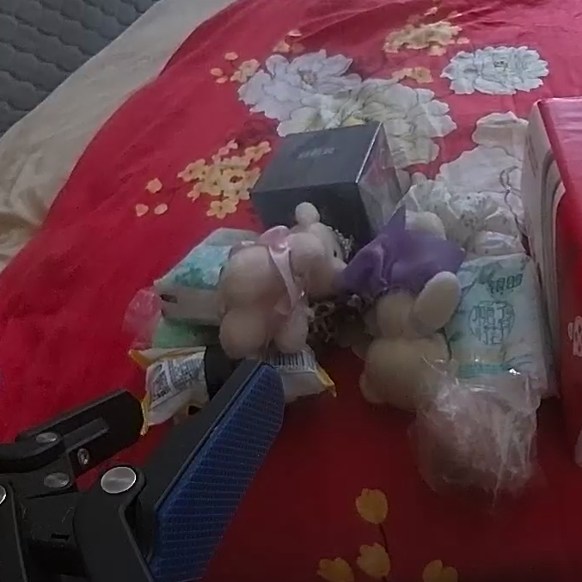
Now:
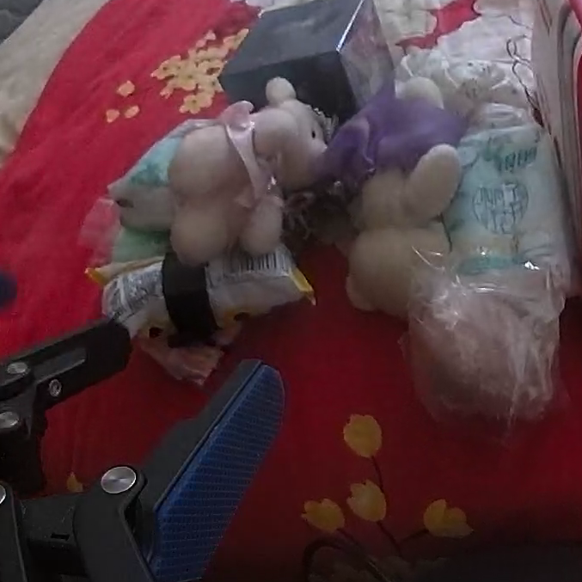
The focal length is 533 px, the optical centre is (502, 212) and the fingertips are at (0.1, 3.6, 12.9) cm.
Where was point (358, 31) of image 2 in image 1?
[372, 163]
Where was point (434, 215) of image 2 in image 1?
[437, 328]
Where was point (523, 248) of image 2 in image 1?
[509, 357]
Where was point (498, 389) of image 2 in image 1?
[487, 467]
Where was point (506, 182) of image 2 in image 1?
[497, 302]
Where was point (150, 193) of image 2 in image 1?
[193, 293]
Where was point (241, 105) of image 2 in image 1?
[279, 229]
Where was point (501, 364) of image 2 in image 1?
[490, 447]
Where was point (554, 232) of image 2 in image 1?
[535, 344]
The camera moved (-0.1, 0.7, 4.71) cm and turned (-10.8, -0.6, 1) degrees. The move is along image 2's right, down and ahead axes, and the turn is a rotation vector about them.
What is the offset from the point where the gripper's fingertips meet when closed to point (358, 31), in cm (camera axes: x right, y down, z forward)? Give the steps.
Match in image 1: (372, 163)
Lens distortion: too large to triangulate
Depth ~ 26.3 cm
Right of the camera ~ -7.7 cm
Down from the camera ~ -9.6 cm
From the fingertips = (right, down, depth) - fingertips = (-7.7, -9.6, 26.3) - (0.1, 3.6, 12.9) = (-7.8, -13.2, 13.4) cm
Between the fingers? no
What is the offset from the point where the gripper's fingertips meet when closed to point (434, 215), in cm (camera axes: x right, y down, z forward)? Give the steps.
Match in image 1: (437, 328)
Lens distortion: too large to triangulate
Depth ~ 20.6 cm
Right of the camera = (x - centre x) * depth / focal length = (434 - 502) * 20.6 / 533 = -2.6 cm
Down from the camera = (y - centre y) * depth / focal length = (215 - 212) * 20.6 / 533 = 0.1 cm
From the fingertips = (right, down, depth) - fingertips = (-2.6, 0.1, 20.6) - (0.1, 3.6, 12.9) = (-2.7, -3.5, 7.7) cm
Between the fingers? no
